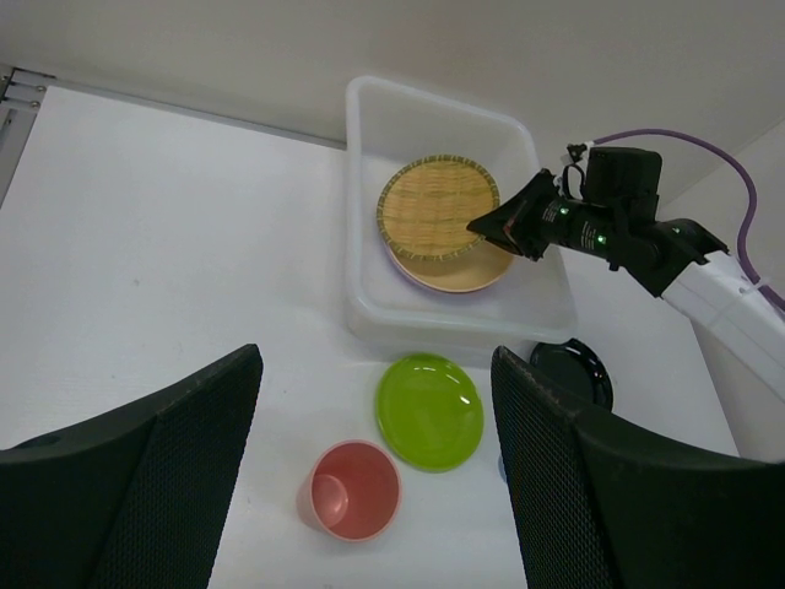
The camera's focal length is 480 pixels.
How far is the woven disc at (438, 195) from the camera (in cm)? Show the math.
Real size: about 16.1 cm
Edge pixels: (438, 155), (438, 259)
Apparent size = 259 - 155 = 104 px
Distance from the camera = focal length * real size / apparent size = 480 * 16.1 / 104 = 74.3 cm
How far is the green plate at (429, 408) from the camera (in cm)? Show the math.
Real size: about 14.8 cm
Edge pixels: (407, 358), (451, 468)
Apparent size = sqrt((451 - 407)^2 + (468 - 358)^2) = 118 px
Distance from the camera = focal length * real size / apparent size = 480 * 14.8 / 118 = 60.2 cm
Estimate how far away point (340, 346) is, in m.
0.625
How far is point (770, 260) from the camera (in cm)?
81.5
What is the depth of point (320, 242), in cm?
68.4
